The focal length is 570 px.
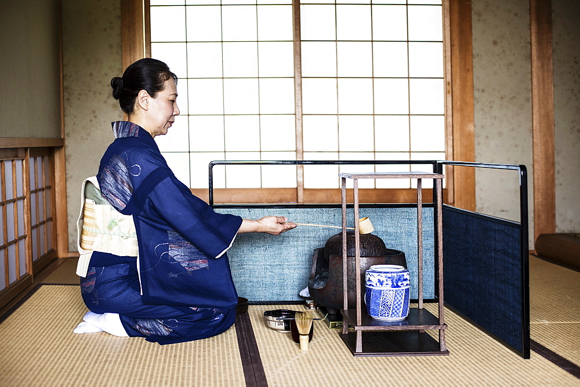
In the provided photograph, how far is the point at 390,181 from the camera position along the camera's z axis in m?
5.12

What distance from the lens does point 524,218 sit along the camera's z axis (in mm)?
2268

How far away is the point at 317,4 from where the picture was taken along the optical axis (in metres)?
4.98

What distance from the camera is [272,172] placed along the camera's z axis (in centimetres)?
503

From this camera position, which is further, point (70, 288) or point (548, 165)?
point (548, 165)

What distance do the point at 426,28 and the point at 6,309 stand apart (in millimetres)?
3998

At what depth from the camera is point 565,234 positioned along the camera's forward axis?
190 inches

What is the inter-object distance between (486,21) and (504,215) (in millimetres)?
1732

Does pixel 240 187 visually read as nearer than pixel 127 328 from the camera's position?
No

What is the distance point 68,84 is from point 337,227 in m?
3.11

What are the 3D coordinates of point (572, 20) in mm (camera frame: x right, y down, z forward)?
(2488, -1524, 5023)

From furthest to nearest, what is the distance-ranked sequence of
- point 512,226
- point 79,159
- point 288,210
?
point 79,159 → point 288,210 → point 512,226

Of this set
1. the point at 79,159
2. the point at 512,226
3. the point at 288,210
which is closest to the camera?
the point at 512,226

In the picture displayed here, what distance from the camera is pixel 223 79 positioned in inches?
196

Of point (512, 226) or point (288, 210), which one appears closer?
point (512, 226)

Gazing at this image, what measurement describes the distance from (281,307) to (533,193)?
297cm

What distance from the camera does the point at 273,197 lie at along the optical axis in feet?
16.2

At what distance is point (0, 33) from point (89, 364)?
213 centimetres

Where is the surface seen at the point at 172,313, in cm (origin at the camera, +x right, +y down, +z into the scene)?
(-53, 54, 257)

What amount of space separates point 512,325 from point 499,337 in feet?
0.43

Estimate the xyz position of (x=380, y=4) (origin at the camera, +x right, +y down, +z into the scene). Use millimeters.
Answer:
(798, -1670, 5051)

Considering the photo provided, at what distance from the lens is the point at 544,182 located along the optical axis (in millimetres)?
5023

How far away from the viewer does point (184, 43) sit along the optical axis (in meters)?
4.98
